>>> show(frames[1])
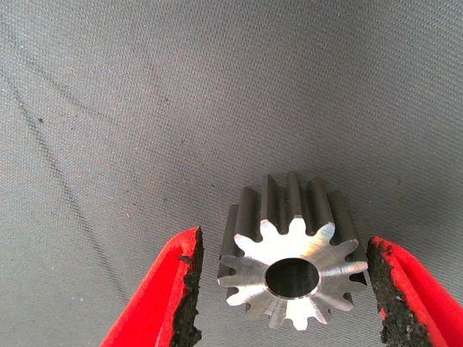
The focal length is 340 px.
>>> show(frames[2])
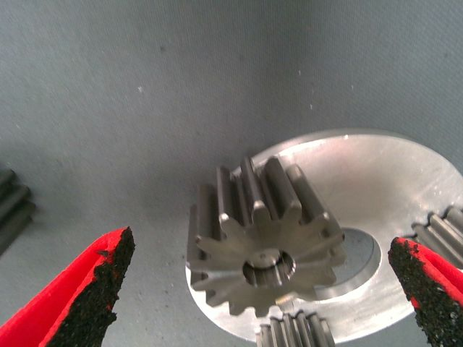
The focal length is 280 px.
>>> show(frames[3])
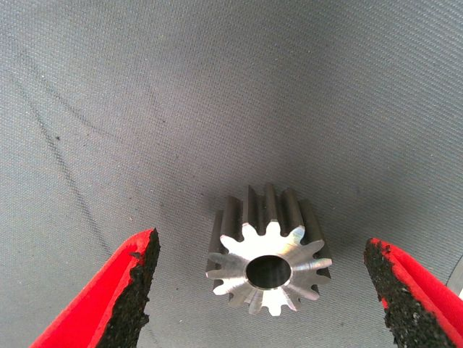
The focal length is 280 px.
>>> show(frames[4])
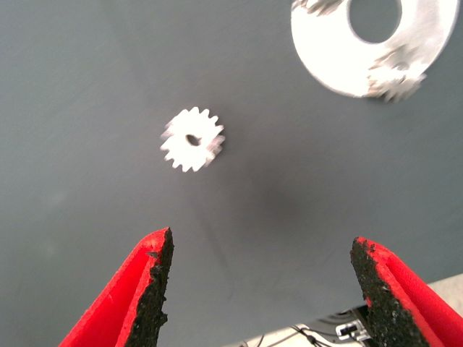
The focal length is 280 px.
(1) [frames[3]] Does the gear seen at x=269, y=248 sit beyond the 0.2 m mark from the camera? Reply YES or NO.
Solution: NO.
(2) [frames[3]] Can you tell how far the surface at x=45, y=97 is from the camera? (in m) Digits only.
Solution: 0.098
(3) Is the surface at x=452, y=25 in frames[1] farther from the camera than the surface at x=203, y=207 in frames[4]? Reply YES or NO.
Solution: NO.
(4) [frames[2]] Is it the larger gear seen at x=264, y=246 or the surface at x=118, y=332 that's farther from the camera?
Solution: surface at x=118, y=332
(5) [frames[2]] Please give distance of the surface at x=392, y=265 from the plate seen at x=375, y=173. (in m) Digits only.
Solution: 0.035
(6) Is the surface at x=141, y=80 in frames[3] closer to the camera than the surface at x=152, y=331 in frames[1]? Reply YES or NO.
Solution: NO.
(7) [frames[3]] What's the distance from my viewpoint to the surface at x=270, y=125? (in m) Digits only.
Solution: 0.099
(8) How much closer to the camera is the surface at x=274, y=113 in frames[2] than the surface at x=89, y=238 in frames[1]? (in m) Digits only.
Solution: 0.024
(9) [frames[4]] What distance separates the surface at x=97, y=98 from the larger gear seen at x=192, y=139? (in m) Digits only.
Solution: 0.103
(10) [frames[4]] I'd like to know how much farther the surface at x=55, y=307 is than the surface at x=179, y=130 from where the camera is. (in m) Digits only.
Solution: 0.084
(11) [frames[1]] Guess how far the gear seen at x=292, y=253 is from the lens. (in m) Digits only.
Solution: 0.084
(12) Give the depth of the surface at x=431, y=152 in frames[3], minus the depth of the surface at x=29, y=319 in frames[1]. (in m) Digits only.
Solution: -0.054
